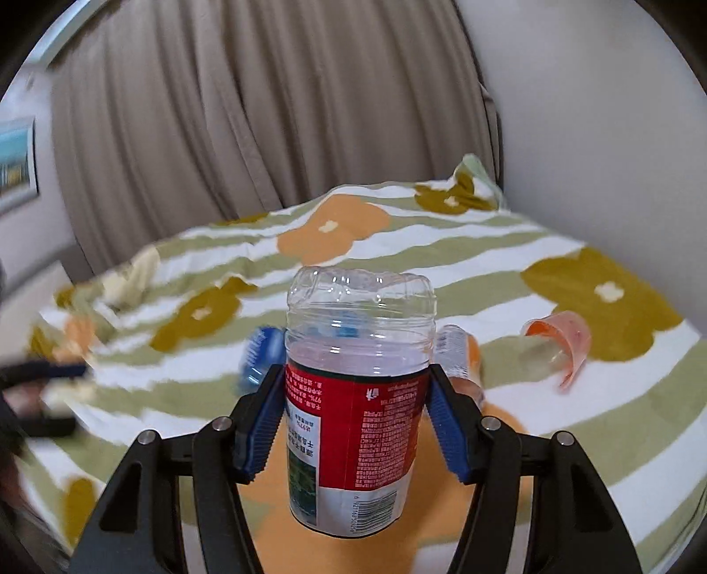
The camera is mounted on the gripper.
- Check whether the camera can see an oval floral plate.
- No
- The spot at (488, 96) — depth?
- Roughly 74.4 cm from the viewpoint.
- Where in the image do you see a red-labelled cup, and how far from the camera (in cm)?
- (354, 411), 8.8 cm
